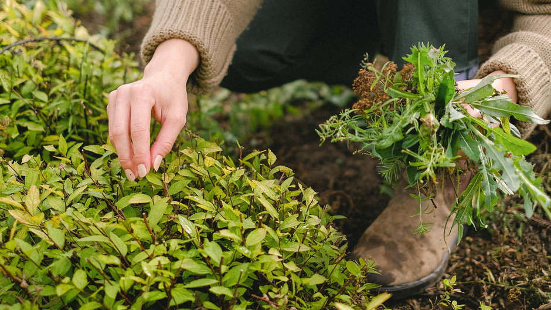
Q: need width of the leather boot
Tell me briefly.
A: Roughly 11.8 centimeters.
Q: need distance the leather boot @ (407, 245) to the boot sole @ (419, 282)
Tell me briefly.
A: approx 5.2 centimeters
